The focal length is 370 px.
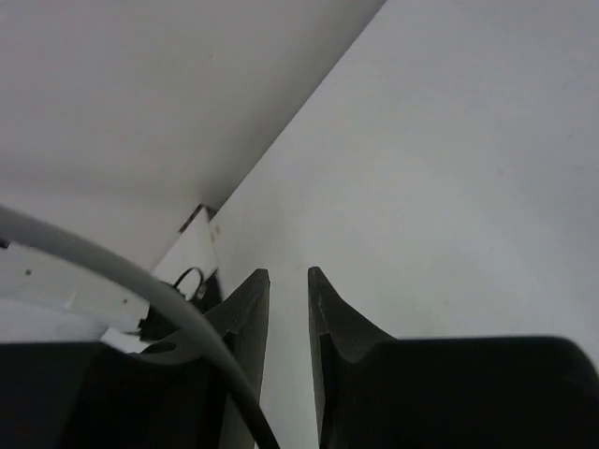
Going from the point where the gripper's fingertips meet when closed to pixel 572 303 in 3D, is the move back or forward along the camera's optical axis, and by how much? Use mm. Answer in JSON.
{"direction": "forward", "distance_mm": 138}

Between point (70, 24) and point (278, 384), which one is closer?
point (278, 384)

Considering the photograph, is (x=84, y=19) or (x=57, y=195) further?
(x=57, y=195)

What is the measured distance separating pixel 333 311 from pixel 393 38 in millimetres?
580

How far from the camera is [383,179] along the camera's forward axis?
0.478m

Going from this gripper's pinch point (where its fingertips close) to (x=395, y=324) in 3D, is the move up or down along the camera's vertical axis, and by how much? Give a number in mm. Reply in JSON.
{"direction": "down", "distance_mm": 83}

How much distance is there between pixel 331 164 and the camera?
565 mm

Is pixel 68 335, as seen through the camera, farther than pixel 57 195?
Yes

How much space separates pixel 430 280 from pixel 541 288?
0.101 m

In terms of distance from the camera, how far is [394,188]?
0.459 meters

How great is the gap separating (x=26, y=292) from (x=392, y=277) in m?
0.400

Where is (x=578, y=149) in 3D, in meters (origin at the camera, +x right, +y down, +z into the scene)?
(0.246, -0.069, 0.323)

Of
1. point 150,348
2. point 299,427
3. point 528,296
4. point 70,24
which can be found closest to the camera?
point 150,348

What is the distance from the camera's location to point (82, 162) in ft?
2.258

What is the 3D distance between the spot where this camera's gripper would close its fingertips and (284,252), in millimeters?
420

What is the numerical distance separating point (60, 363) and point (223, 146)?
30.38 inches

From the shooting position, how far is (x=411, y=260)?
15.94 inches

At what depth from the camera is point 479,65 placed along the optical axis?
434 millimetres

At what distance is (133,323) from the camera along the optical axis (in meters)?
0.494

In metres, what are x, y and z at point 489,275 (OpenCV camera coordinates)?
(0.174, 0.045, 0.340)

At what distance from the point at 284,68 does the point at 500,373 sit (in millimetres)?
754

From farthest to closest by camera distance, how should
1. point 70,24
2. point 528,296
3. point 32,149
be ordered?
point 32,149 > point 70,24 > point 528,296

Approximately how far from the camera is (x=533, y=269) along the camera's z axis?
315mm

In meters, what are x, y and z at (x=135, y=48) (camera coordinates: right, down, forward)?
(-0.274, -0.296, 0.605)

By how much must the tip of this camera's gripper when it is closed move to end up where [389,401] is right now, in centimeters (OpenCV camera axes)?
(1.4, -0.1, -11.0)

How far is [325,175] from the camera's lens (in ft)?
1.860
